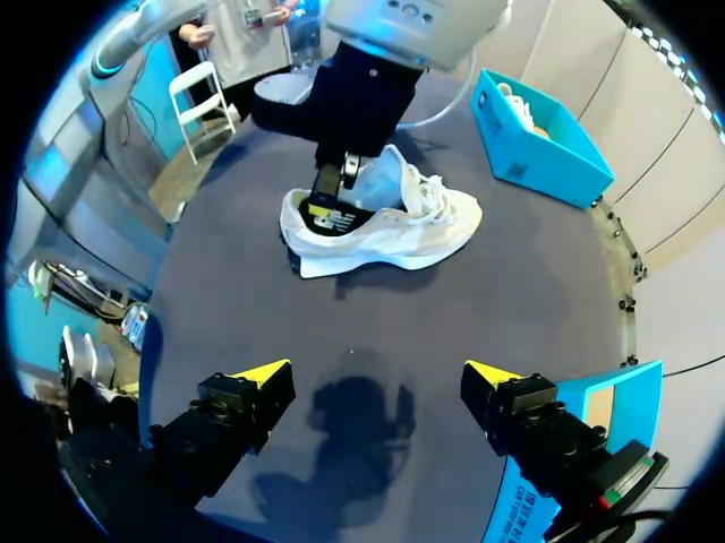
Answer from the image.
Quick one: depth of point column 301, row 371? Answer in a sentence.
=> In this image, the depth of point column 301, row 371 is roughly 28.5 cm.
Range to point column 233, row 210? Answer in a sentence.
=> In this image, the depth of point column 233, row 210 is roughly 36.8 cm.
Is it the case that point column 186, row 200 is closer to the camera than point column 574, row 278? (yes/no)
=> No
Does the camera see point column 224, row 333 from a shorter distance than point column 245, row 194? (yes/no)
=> Yes
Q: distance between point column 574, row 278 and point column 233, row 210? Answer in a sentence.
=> The vector from point column 574, row 278 to point column 233, row 210 has a length of 67.1 cm.
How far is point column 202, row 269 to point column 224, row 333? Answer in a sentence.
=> A string stretched from point column 202, row 269 to point column 224, row 333 would measure 12.4 cm.
